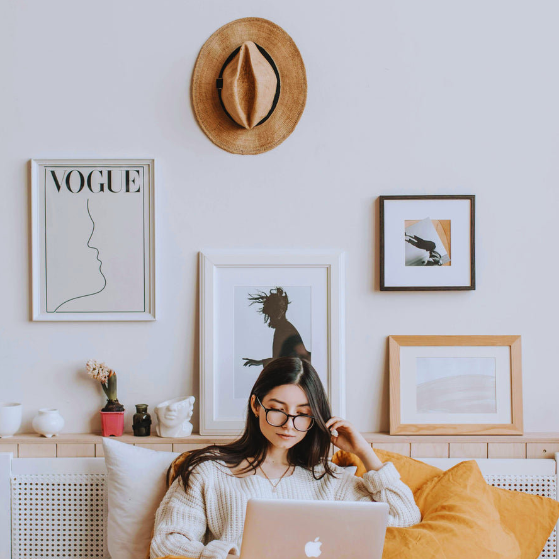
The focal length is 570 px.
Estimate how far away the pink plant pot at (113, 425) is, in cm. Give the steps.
Edge pixels: (112, 411), (112, 436)
Physical size ~ 8.2 cm
Apparent size = 436 - 411 = 25 px
Distance = focal length * physical size / apparent size = 570 * 8.2 / 25 = 187.0 cm
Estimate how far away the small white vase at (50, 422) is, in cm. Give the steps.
Edge pixels: (31, 423), (64, 423)
Physical size ~ 10.9 cm
Apparent size = 64 - 31 = 33 px
Distance = focal length * physical size / apparent size = 570 * 10.9 / 33 = 188.3 cm
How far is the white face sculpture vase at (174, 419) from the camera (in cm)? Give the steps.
Edge pixels: (174, 399), (174, 437)
Physical size ~ 12.6 cm
Apparent size = 437 - 399 = 38 px
Distance = focal length * physical size / apparent size = 570 * 12.6 / 38 = 189.0 cm
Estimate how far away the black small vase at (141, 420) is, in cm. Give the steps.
Edge pixels: (141, 404), (141, 436)
Physical size ~ 10.8 cm
Apparent size = 436 - 404 = 32 px
Distance = focal length * physical size / apparent size = 570 * 10.8 / 32 = 192.4 cm
